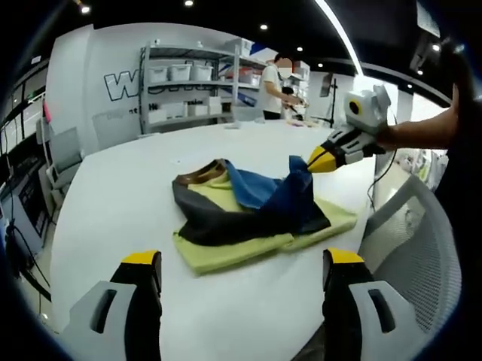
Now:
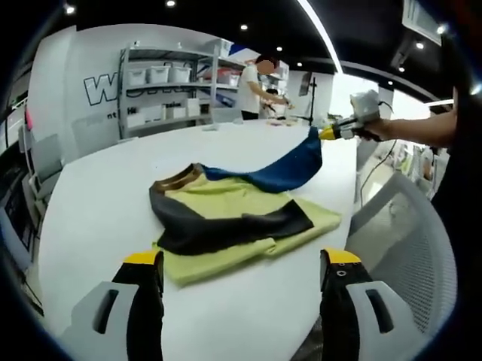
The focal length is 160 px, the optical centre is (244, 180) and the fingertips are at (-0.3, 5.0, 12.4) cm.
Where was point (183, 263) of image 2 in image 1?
[202, 253]
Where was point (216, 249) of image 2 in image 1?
[235, 241]
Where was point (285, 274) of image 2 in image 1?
[299, 270]
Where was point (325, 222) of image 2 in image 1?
[342, 221]
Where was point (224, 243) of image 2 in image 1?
[243, 236]
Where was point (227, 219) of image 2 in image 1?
[246, 214]
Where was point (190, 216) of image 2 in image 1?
[211, 209]
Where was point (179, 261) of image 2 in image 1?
[198, 251]
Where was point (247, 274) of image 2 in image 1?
[263, 267]
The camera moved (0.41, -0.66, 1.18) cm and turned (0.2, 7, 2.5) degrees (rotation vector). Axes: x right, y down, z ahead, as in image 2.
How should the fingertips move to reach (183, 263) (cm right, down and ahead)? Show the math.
In image 1: (202, 253)
Lens distortion: too large to triangulate
Depth by eye ≈ 20.4 cm
Right of the camera ≈ -9.2 cm
Down from the camera ≈ 12.6 cm
Offset = (right, down, depth) − fingertips = (-9.2, 12.6, 20.4) − (-0.3, 5.0, 12.4) = (-8.9, 7.6, 8.0) cm
Is that point where the fingertips would close? no
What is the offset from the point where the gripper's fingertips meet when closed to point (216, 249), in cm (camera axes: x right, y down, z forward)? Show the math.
In image 1: (235, 241)
Lens distortion: small
With the camera's turn undone = (235, 241) rotated by (-0.2, -7, -2.5) degrees = (218, 243)
Shift in y = 243 − 249 = -6 px, too small to triangulate
Depth by eye ≈ 23.3 cm
Right of the camera ≈ -4.4 cm
Down from the camera ≈ 10.9 cm
Offset = (right, down, depth) − fingertips = (-4.4, 10.9, 23.3) − (-0.3, 5.0, 12.4) = (-4.1, 5.9, 10.9) cm
Is that point where the fingertips would close? no
